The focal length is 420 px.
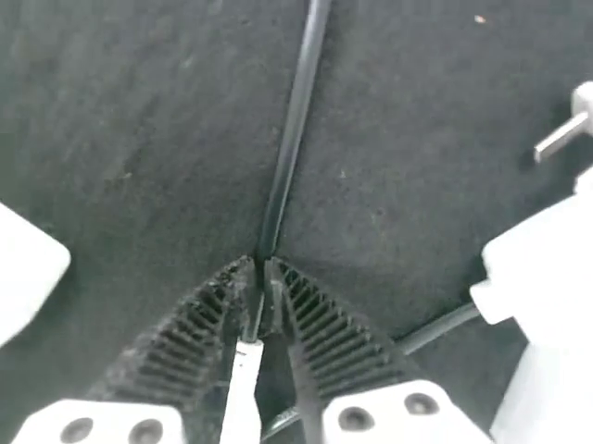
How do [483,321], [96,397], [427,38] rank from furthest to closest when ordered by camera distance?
1. [483,321]
2. [427,38]
3. [96,397]

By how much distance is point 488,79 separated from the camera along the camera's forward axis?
0.10m

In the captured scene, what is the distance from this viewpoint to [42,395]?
0.13 metres

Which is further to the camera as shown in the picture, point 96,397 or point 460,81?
point 460,81

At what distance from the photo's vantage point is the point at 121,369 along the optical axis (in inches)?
3.40

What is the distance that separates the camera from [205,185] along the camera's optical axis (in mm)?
111

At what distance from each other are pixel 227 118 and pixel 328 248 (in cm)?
4.4

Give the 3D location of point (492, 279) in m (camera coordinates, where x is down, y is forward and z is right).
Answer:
(0.017, 0.113, 0.054)

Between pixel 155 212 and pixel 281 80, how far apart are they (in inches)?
1.90

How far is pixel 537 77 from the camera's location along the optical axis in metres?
0.10

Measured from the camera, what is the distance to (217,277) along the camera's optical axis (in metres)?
0.11

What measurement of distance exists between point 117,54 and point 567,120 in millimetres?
113

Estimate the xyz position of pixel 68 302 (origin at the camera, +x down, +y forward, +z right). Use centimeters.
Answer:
(2.5, 12.2, -6.5)

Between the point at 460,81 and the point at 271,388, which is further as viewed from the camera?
the point at 271,388

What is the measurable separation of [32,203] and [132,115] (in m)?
0.04

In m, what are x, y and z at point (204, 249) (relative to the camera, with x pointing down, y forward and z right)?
(0.009, 0.117, -0.024)

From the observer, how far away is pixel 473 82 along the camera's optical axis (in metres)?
0.10

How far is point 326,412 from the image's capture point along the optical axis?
7.5cm

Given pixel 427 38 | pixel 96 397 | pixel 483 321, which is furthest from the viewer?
pixel 483 321

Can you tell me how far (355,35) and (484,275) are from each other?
7.5 centimetres

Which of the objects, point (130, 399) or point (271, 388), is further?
point (271, 388)

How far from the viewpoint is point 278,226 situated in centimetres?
11.5

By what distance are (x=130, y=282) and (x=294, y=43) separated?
0.08 m
